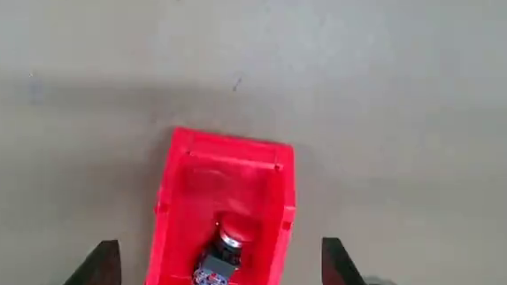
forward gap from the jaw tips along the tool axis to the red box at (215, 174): 18.5 cm.
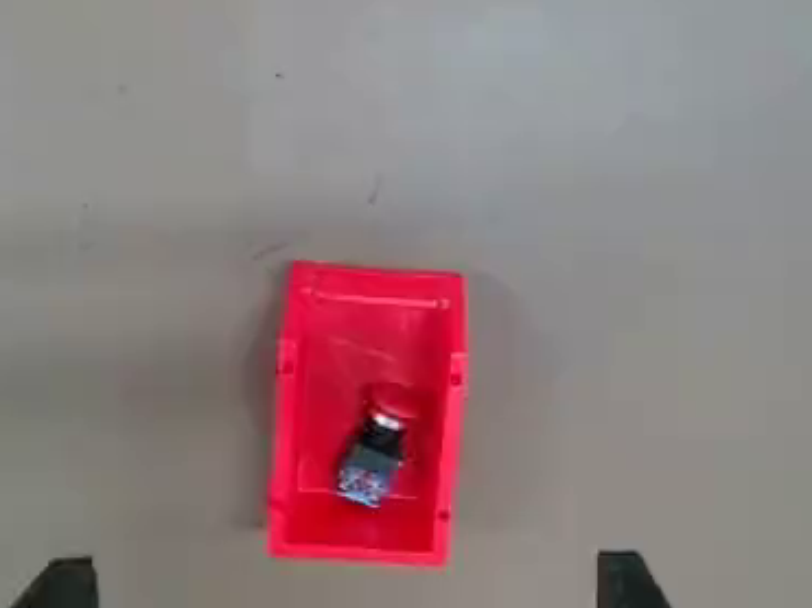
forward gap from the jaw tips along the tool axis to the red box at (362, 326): 41.4 cm.
